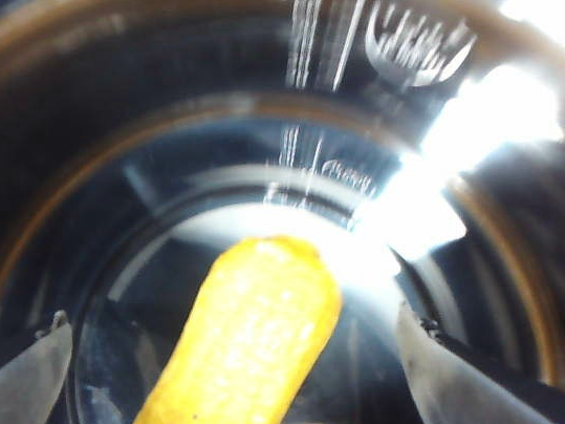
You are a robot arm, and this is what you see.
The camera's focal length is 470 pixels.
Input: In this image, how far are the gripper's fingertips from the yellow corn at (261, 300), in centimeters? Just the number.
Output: 1.1
